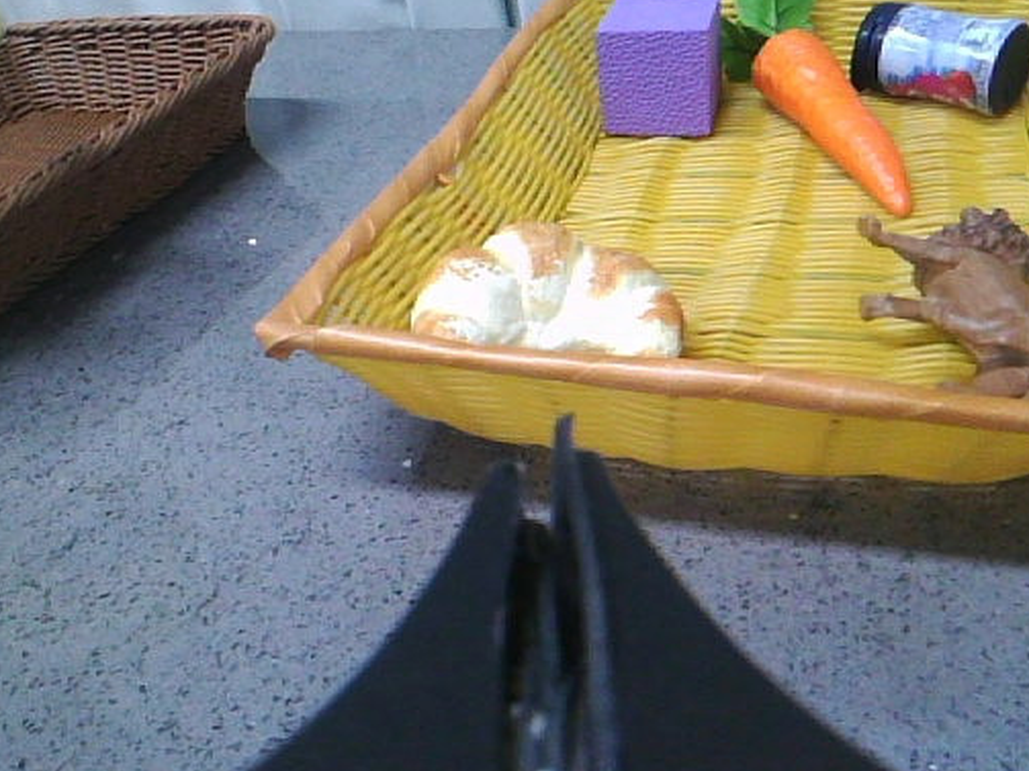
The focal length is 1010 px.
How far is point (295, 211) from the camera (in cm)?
55.8
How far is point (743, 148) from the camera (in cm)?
53.7
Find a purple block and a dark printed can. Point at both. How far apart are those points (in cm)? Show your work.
Purple block: pixel (659, 39), depth ≈ 51.6 cm
Dark printed can: pixel (913, 50), depth ≈ 52.4 cm
Gap across the image ≈ 13.2 cm
Depth gap = 52.4 - 51.6 = 0.8 cm
Distance = sqrt(gap across the image^2 + depth gap^2) = sqrt(13.2^2 + 0.8^2) = 13.2 cm
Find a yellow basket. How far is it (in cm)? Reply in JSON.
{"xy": [786, 385], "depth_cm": 27.7}
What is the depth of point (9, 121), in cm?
69.7
